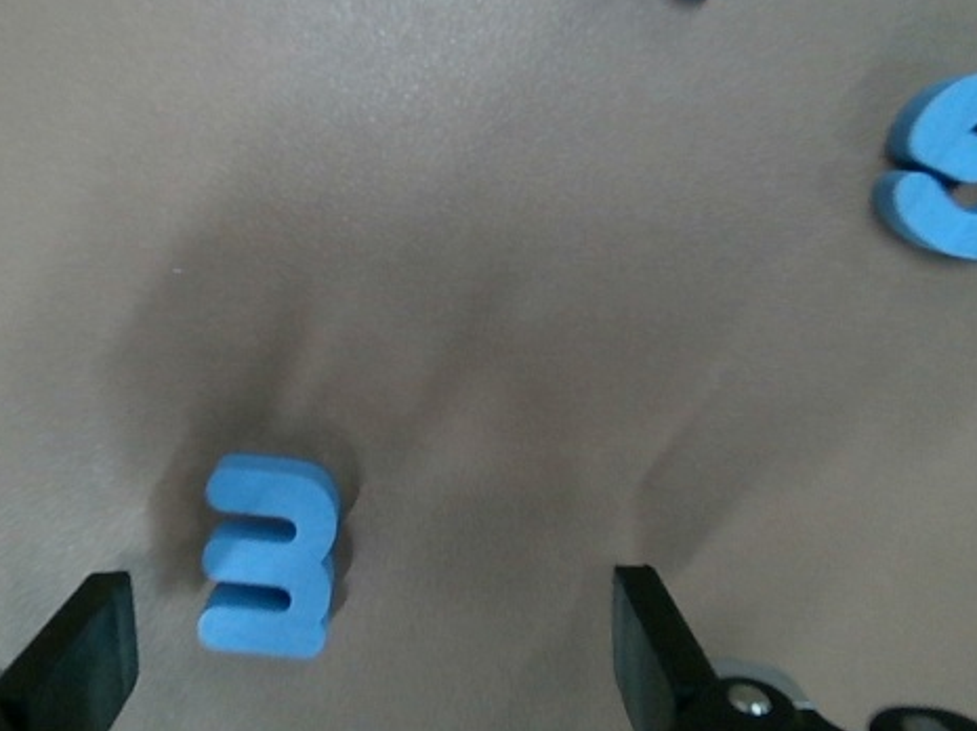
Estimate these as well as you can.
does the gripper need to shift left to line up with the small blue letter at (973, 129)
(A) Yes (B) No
B
